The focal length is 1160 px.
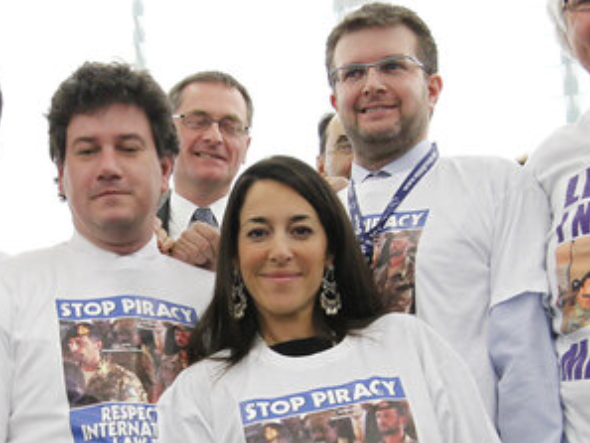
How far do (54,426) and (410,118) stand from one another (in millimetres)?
876

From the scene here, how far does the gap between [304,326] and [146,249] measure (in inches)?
14.0

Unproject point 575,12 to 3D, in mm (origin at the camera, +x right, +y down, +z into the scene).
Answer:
(469, -350, 2006)

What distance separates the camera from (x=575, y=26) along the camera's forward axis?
201cm

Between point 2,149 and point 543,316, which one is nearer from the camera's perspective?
point 543,316

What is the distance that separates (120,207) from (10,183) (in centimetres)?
315

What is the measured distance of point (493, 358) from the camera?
194 centimetres

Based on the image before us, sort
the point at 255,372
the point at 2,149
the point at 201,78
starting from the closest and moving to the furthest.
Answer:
the point at 255,372 < the point at 201,78 < the point at 2,149

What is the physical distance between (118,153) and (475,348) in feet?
2.29

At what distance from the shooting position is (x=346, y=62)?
7.37 ft

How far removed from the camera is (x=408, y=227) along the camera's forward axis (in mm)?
2100

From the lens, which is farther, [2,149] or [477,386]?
[2,149]

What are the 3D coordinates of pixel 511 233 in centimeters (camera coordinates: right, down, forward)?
(37, 2, 201)

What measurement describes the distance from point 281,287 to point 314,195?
0.17 metres

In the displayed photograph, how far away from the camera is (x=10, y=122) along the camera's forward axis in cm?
506

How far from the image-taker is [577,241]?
6.28 feet

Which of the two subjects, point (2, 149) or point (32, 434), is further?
point (2, 149)

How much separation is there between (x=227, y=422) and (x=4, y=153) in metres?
3.49

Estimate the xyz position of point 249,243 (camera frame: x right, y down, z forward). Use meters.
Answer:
(-0.08, 0.04, 1.90)

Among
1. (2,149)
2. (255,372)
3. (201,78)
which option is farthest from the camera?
(2,149)

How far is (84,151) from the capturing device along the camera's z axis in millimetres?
2011

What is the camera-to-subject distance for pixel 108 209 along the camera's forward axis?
6.45ft

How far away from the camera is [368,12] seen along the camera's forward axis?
2.28 m
